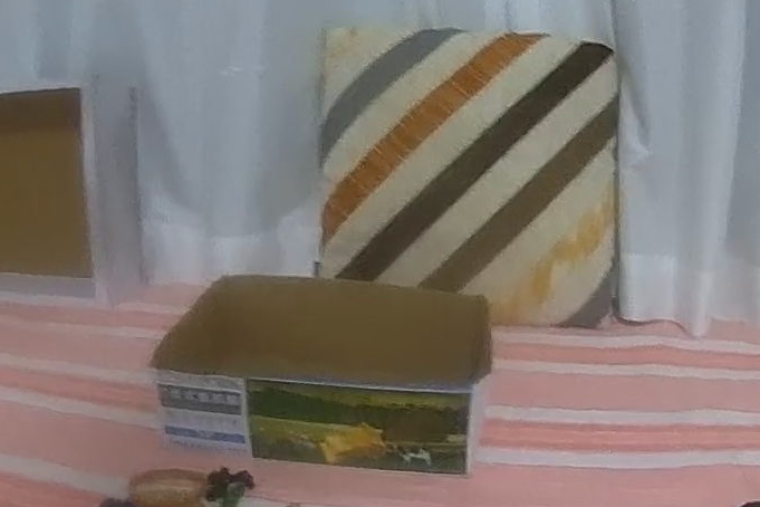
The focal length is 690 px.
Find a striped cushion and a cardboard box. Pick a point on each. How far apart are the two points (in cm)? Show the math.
Striped cushion: at (470, 150), depth ≈ 84.5 cm
Cardboard box: at (271, 397), depth ≈ 54.7 cm
Offset in the image plane ≈ 32.0 cm
Depth offset = 84.5 - 54.7 = 29.8 cm
Total distance = √(offset in the image plane² + depth offset²) = √(32.0² + 29.8²) = 43.7 cm
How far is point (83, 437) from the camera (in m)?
0.573
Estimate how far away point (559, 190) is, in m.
0.855
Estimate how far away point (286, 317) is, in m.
0.736
